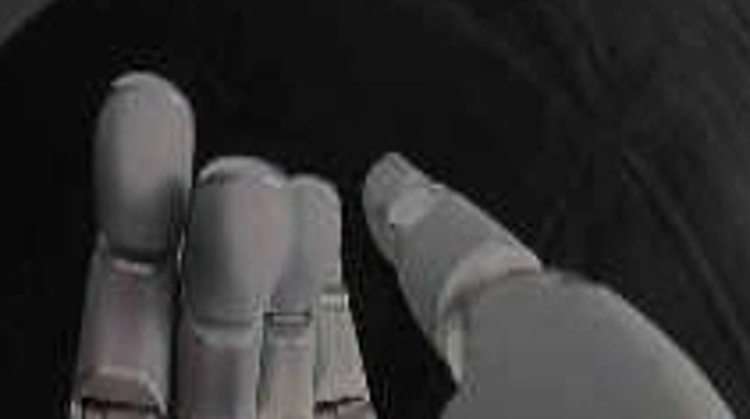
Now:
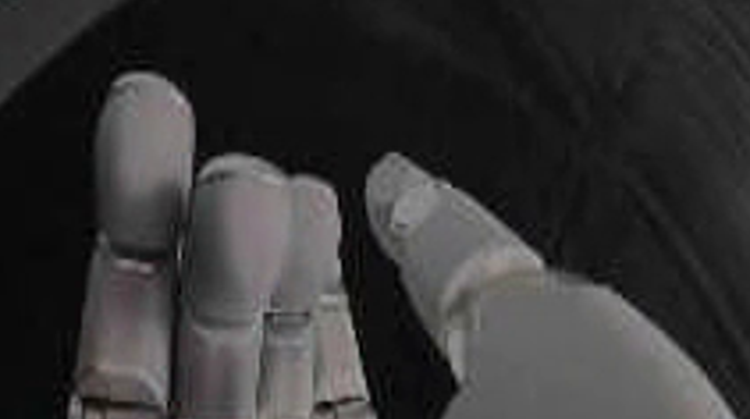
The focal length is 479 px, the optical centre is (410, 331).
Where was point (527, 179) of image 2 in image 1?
[537, 155]
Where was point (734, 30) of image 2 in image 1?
[748, 28]
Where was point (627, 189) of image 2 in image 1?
[635, 175]
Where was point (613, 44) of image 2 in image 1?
[627, 30]
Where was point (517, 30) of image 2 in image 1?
[533, 7]
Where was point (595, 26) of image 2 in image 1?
[610, 11]
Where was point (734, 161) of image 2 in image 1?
[741, 158]
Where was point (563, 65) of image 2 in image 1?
[577, 46]
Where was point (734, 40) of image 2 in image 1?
[748, 39]
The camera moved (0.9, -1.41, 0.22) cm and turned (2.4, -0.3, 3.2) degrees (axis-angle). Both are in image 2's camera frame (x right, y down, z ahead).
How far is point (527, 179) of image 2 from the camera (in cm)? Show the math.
In image 1: (537, 155)
Lens distortion: too large to triangulate
Estimated depth: about 87.6 cm
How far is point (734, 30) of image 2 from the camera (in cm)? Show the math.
In image 1: (748, 28)
Lens distortion: too large to triangulate
Estimated depth: about 156.8 cm
